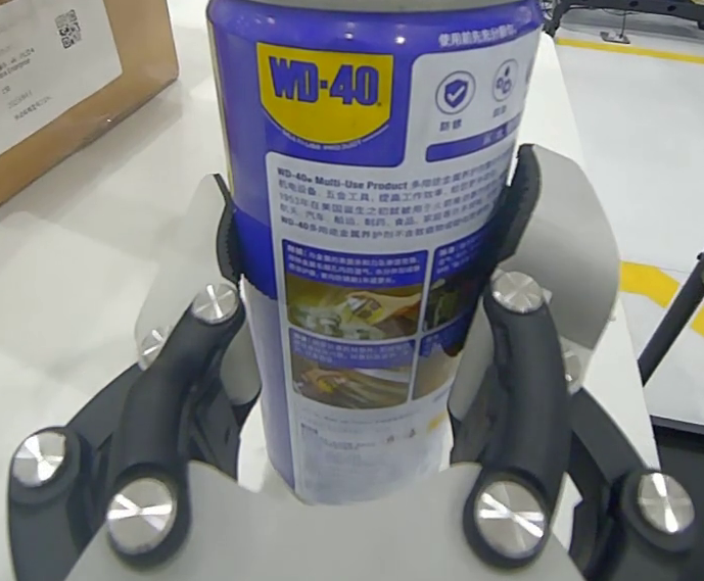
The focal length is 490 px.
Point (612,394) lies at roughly 22.1 centimeters from the camera.
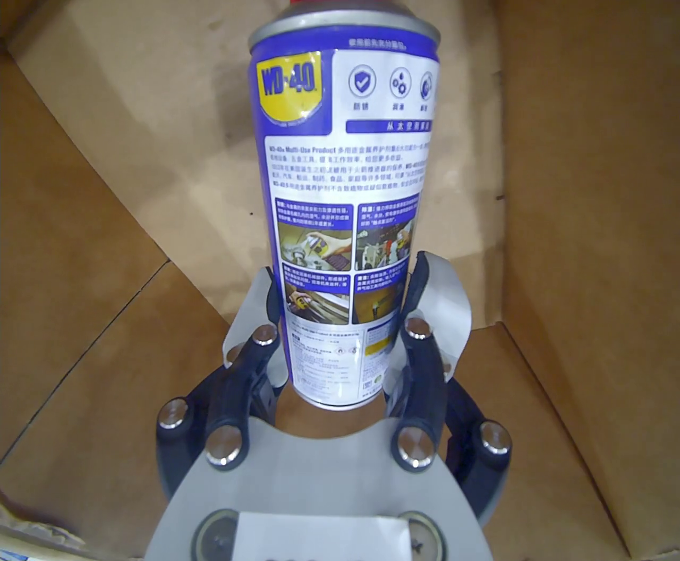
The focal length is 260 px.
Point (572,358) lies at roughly 12.1 centimeters from the camera.
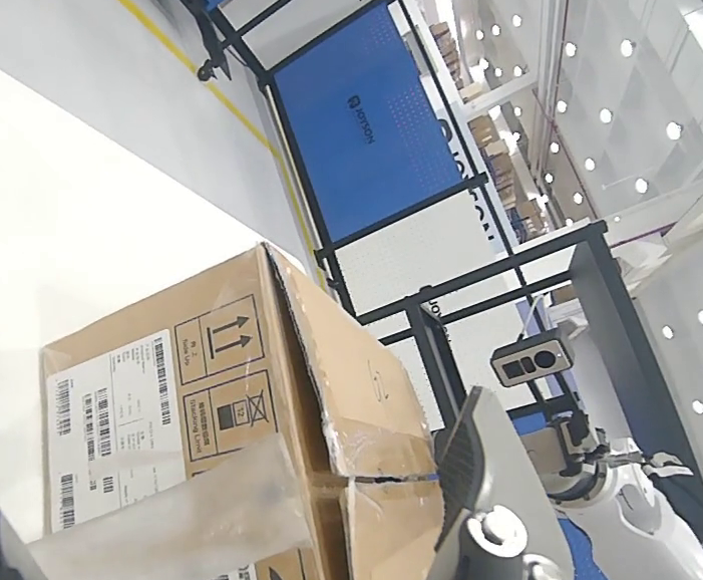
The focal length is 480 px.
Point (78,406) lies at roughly 23.8 centimeters from the camera.
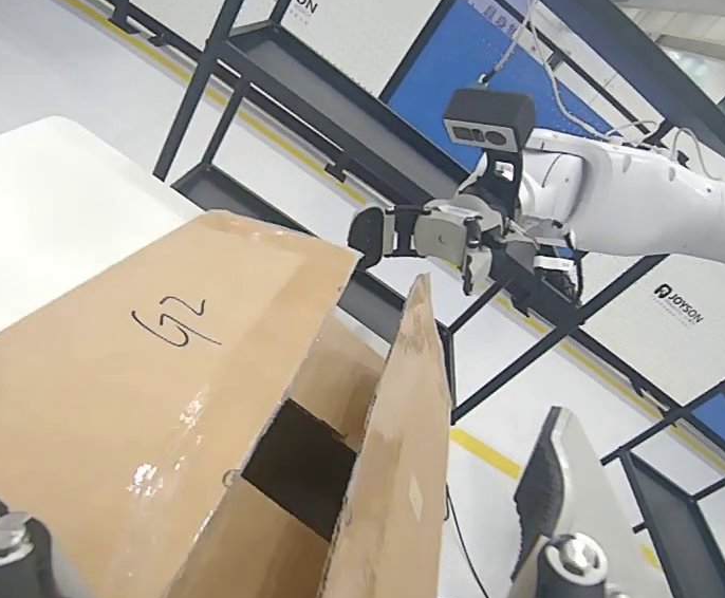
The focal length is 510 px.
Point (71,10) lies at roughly 260.2 centimeters from the camera.
